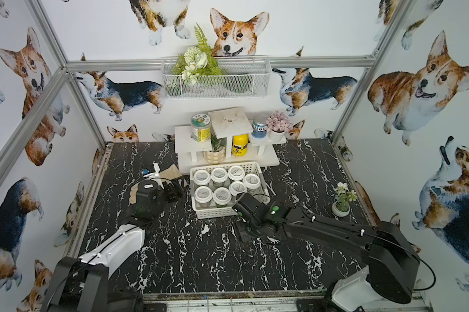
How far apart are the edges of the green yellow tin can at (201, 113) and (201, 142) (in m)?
0.12
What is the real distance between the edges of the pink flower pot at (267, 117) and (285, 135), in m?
0.10
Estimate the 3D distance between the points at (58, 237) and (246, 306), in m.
0.71
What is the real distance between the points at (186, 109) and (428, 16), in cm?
88.1
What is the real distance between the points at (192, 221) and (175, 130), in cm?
39.1
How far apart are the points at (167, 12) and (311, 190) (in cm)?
88.5
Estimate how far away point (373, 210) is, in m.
1.02
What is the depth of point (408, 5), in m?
0.79
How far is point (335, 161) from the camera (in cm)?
115.9
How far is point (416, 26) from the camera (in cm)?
78.7
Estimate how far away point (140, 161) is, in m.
1.17
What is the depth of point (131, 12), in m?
0.82
